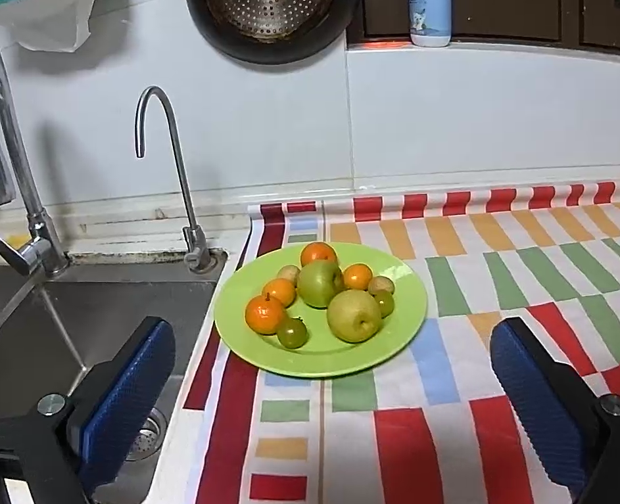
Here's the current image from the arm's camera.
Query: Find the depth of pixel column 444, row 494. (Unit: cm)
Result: Depth: 23.7 cm.
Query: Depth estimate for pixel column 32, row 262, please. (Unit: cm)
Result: I'd say 50.6 cm.
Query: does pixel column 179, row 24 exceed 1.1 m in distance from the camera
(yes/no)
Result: no
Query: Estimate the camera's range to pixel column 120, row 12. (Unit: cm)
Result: Its depth is about 45.5 cm.
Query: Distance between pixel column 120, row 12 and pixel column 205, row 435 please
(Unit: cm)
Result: Estimated: 54.3 cm.
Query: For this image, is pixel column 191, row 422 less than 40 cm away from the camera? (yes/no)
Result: yes
